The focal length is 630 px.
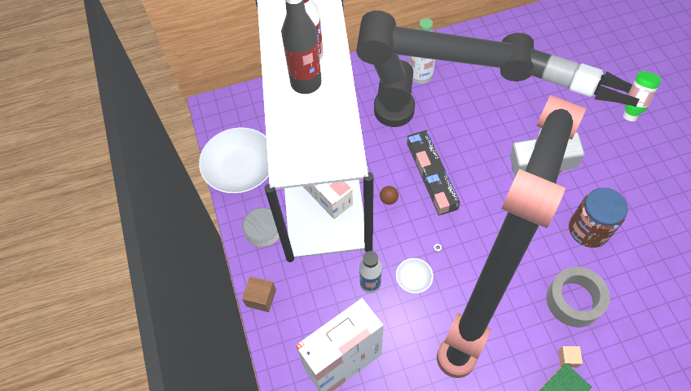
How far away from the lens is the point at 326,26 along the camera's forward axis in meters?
1.258

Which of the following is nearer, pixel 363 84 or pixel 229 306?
pixel 363 84

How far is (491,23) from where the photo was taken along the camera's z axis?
1668mm

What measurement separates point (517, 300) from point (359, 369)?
360mm

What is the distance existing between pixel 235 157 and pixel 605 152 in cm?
87.2

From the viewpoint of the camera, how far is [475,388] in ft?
4.034

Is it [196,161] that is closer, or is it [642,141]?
[642,141]

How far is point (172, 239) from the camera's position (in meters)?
1.286

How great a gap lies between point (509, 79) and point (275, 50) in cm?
57.4

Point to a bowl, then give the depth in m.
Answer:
[414, 275], 1.339 m

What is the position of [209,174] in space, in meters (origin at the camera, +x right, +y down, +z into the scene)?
(-0.316, -0.048, 1.452)

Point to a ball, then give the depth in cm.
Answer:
(389, 195), 139.1 cm

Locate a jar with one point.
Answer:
(598, 217)

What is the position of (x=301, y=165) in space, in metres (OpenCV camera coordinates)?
(-0.077, -0.052, 1.107)

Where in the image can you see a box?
(341, 346)

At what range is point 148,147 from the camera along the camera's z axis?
1336mm

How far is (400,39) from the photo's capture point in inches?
51.69

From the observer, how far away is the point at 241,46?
1531 mm

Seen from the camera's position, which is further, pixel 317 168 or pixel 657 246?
pixel 657 246

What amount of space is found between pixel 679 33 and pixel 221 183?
123.1cm

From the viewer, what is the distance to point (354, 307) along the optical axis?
1097mm
